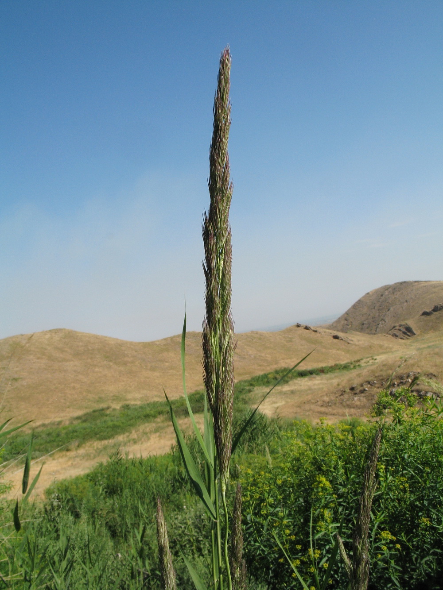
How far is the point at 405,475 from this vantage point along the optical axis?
311 cm

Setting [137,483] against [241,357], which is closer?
[137,483]

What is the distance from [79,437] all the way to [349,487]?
685 inches

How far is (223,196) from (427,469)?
3.12 metres

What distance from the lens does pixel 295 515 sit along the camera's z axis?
3299mm

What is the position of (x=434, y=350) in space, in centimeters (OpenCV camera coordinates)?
(1059, 276, 1855)

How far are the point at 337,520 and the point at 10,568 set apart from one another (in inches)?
95.4

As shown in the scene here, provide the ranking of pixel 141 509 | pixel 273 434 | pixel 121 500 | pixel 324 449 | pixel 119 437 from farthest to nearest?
pixel 119 437
pixel 273 434
pixel 121 500
pixel 324 449
pixel 141 509

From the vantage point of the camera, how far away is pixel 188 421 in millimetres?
16922

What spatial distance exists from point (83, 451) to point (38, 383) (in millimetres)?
18699

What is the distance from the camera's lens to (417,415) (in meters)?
3.75

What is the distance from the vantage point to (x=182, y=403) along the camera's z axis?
23188mm

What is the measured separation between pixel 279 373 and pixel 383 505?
96.3 feet

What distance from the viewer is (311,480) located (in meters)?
3.43

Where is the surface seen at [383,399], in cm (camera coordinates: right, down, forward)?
(148, 96, 341)

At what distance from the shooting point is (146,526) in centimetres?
341

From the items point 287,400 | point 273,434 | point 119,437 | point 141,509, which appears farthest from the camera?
point 287,400

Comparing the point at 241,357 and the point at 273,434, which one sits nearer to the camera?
the point at 273,434

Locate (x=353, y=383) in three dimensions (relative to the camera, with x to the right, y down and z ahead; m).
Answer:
(6.50, 4.35, 18.39)

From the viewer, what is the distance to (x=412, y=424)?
3350 mm

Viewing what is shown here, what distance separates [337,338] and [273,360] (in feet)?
43.5

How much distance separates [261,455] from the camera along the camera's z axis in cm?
582

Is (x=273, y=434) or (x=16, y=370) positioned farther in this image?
(x=16, y=370)
